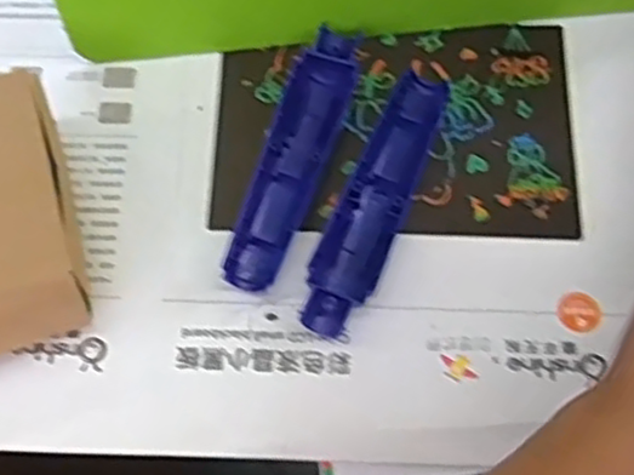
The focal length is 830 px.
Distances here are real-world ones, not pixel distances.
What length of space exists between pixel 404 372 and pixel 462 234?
8.8cm

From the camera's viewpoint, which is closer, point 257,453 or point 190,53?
point 257,453

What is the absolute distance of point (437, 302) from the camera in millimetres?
459

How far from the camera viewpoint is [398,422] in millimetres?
435

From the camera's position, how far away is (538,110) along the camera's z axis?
1.643 feet

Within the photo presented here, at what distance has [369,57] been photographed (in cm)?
51.6

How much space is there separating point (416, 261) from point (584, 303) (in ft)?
0.306

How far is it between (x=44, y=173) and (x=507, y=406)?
271 millimetres

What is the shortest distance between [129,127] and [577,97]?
27.1 cm

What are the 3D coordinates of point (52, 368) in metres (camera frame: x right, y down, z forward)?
(-0.143, 0.071, 0.444)

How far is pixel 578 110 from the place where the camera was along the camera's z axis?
19.78 inches

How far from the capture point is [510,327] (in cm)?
45.4

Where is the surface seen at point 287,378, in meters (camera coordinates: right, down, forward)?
(-0.015, 0.075, 0.441)

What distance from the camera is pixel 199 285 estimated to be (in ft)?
1.517

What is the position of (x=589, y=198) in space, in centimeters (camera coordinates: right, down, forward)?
(15.6, -2.3, 48.2)

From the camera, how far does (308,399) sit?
0.437 meters

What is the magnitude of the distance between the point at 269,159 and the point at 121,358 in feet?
0.462

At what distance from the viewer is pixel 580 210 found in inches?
18.89

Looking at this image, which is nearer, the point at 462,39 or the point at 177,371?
the point at 177,371

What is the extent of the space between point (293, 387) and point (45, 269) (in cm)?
14.3

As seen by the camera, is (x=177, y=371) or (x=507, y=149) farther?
(x=507, y=149)
